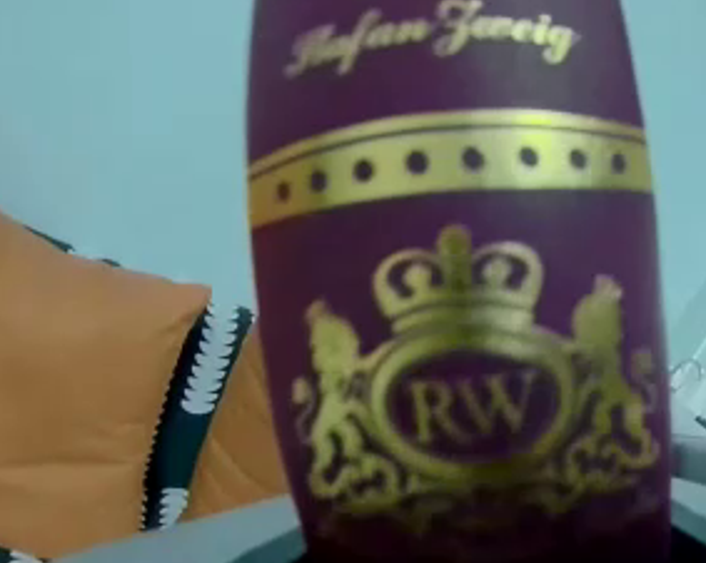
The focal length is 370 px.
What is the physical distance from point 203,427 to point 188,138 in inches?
15.40

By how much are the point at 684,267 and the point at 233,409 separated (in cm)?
151.3

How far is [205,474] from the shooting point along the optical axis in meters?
0.50

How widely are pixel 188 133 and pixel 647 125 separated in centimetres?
94.5

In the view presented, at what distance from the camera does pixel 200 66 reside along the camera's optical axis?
462 mm

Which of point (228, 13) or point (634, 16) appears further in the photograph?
point (634, 16)

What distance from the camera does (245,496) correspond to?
49.6 cm

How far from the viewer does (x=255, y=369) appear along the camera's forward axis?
1.573 feet

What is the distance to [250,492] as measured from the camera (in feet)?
1.63

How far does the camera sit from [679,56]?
602 millimetres

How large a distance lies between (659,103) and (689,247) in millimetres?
685

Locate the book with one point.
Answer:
(457, 255)

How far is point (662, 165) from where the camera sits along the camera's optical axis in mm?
762

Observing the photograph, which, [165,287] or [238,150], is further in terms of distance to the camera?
[238,150]

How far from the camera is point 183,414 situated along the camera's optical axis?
550 mm

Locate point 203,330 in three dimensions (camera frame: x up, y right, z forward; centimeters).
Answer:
(-6.5, -20.9, 55.1)

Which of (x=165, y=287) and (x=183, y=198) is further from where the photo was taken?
(x=183, y=198)

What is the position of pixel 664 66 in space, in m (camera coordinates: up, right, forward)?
(0.544, 0.682, 0.610)
